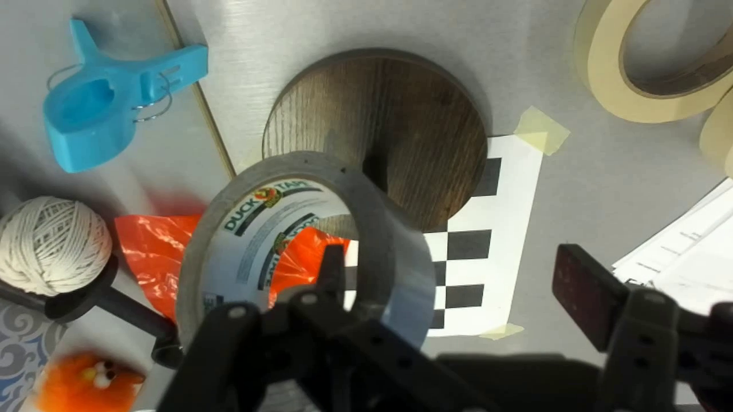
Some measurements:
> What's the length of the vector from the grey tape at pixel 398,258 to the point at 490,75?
18.8 centimeters
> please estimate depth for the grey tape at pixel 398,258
15.3 centimeters
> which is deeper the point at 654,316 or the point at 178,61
The point at 178,61
